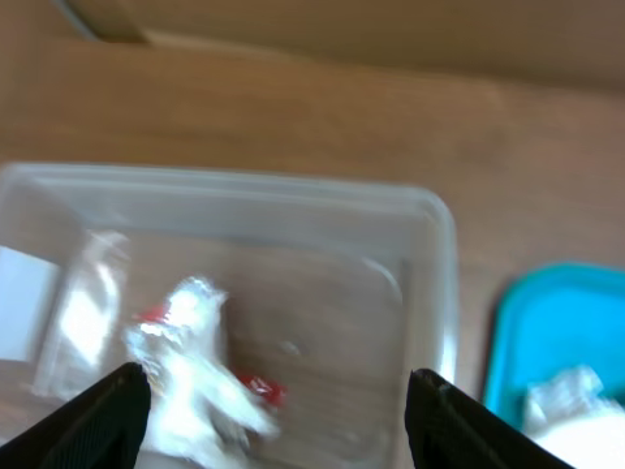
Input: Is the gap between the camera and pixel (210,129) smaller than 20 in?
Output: yes
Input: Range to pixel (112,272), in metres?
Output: about 0.36 m
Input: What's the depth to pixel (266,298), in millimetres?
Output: about 336 mm
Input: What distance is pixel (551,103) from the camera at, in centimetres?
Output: about 36 cm
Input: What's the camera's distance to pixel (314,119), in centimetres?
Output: about 39 cm
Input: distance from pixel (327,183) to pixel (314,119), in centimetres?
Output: about 15 cm
